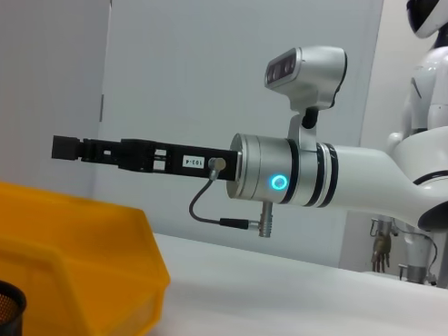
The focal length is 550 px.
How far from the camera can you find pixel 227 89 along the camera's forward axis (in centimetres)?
82.8

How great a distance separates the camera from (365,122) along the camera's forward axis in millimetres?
2514

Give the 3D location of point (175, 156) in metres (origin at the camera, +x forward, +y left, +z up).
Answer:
(0.485, 0.042, 0.010)

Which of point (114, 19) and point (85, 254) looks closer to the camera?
point (85, 254)

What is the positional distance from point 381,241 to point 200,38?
5.899ft

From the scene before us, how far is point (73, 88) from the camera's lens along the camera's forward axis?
78.0 cm

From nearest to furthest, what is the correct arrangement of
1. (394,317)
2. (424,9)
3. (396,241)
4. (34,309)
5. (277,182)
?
1. (34,309)
2. (277,182)
3. (394,317)
4. (424,9)
5. (396,241)

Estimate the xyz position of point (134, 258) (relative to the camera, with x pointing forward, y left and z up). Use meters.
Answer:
(0.509, 0.082, -0.085)

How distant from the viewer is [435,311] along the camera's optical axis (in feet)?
2.271

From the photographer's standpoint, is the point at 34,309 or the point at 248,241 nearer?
the point at 34,309

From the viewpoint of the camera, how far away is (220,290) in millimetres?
666

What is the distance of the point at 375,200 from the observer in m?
0.544

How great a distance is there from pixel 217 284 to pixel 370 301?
0.187 m

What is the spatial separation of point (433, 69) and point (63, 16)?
1.550 m

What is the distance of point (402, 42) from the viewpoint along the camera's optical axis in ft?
7.989

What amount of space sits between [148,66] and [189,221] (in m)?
0.249

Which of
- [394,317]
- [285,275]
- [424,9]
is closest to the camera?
[394,317]

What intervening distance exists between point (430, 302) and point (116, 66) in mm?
559

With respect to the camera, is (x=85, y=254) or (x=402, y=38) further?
(x=402, y=38)

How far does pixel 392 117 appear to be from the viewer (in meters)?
2.476

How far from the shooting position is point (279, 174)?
506 millimetres

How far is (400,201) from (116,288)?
286 mm

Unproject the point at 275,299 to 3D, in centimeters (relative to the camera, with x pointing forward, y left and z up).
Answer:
(66.2, -6.1, -15.5)
